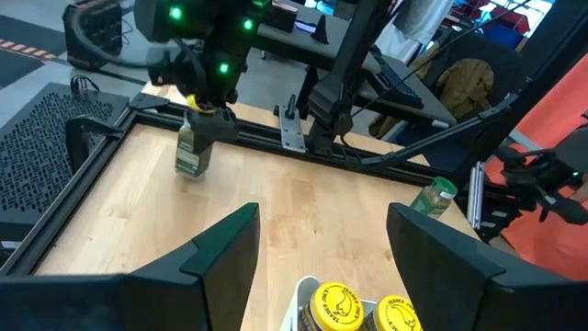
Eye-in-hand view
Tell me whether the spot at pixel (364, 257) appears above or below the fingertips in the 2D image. Below.
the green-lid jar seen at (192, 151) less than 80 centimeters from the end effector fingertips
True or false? True.
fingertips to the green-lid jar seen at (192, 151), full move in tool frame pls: Left: 17.0 centimeters; down: 7.4 centimeters; forward: 33.7 centimeters.
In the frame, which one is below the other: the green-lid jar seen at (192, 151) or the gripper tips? The gripper tips.
